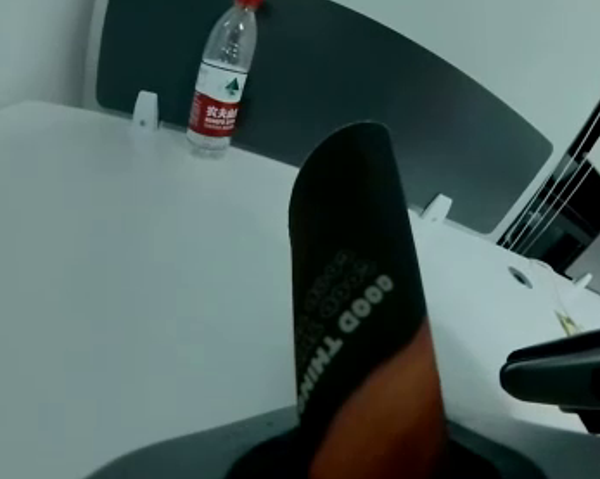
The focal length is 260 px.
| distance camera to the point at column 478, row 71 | 17.2 in |
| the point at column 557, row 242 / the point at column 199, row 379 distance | 55.2 in |
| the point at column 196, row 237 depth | 10.1 in |
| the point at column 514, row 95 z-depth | 17.5 in |
